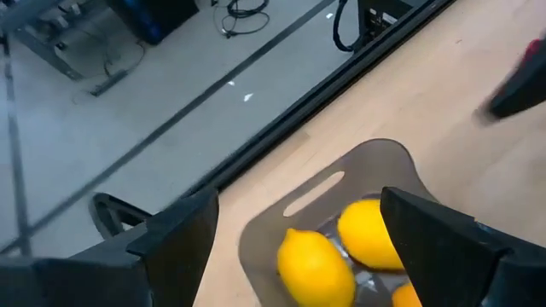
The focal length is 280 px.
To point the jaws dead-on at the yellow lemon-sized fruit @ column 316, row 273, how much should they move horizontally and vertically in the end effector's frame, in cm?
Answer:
right by 1.8 cm / down by 8.9 cm
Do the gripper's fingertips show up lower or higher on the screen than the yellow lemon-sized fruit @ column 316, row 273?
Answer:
higher
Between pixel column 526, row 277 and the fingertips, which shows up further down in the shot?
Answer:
pixel column 526, row 277
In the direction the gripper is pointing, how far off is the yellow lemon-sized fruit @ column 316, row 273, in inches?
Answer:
2.3 in
